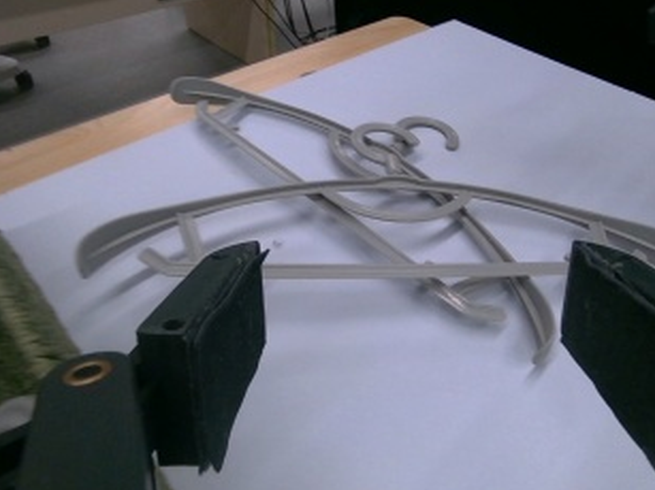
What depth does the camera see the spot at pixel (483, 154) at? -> 17.1 inches
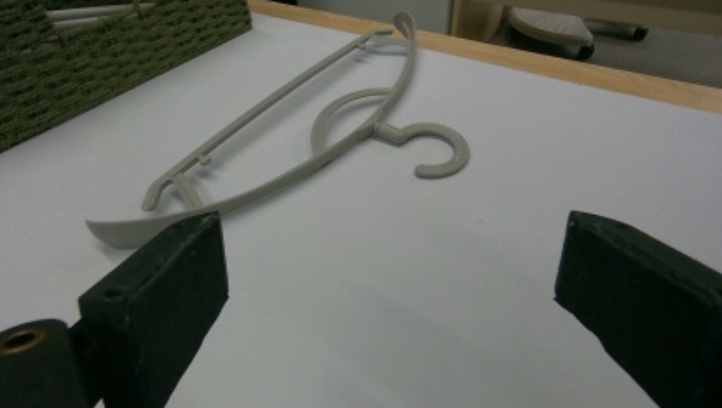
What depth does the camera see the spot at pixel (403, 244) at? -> 9.7 inches
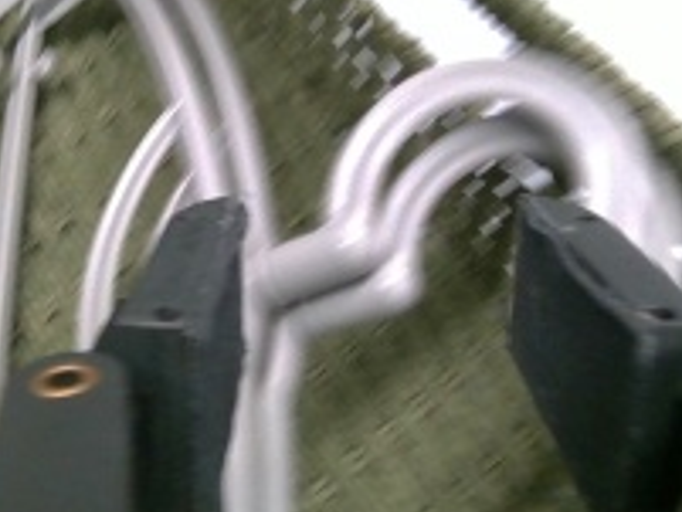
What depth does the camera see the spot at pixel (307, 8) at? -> 9.1 inches
